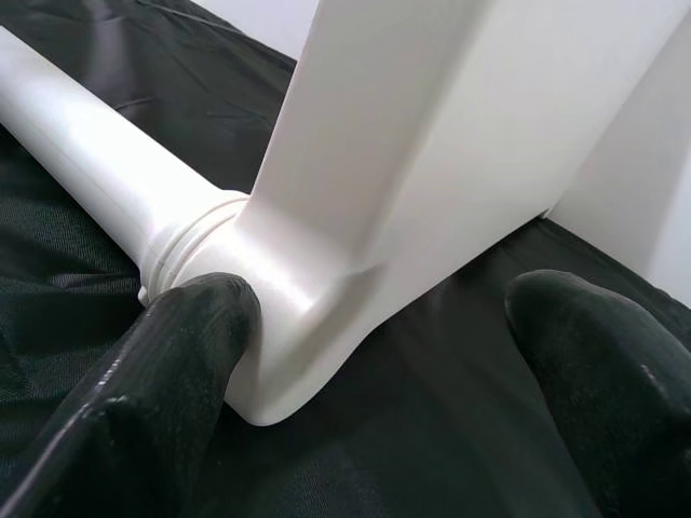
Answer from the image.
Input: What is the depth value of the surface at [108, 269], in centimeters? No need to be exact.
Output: ~15 cm
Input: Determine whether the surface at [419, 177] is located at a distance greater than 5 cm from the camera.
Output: yes
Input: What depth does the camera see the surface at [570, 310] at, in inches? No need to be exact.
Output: ~3 in
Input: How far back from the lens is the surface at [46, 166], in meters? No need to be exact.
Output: ~0.16 m
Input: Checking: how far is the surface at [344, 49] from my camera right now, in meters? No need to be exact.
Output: ~0.09 m
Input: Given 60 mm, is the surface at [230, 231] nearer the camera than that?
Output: no
